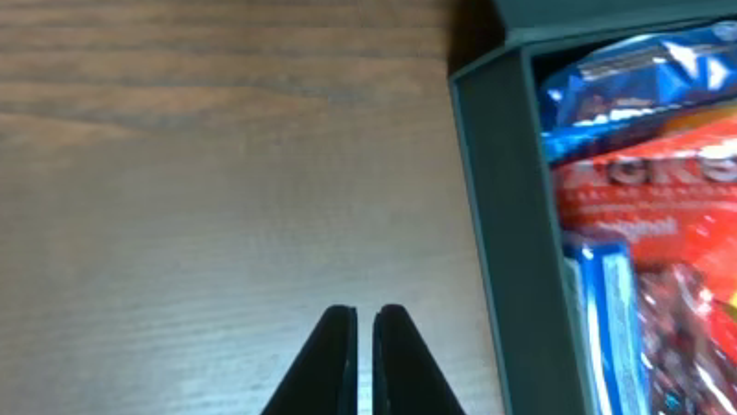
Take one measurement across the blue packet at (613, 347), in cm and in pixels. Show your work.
Actual size ~ 2.0 cm
Opposite edges: (586, 352), (641, 343)
Size in pixels = sqrt((641 - 586)**2 + (352 - 343)**2) = 56 px
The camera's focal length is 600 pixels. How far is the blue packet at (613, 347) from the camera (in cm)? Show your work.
Depth = focal length * actual size / size in pixels = 600 * 2.0 / 56 = 21.4 cm
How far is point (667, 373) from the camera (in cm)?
23.6
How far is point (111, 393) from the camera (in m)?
0.259
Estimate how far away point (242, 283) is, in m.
0.270
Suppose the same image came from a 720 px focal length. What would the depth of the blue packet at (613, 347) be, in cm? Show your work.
Depth = focal length * actual size / size in pixels = 720 * 2.0 / 56 = 25.7 cm
